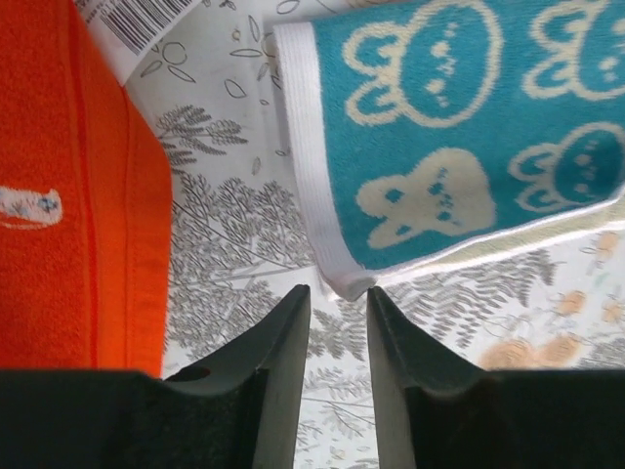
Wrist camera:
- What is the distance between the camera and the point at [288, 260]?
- Maybe 203 mm.
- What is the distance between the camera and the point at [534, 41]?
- Maybe 167 mm.
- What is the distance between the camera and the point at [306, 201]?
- Maybe 187 mm.
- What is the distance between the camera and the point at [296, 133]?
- Maybe 171 mm.
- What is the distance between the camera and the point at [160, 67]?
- Maybe 160 mm.
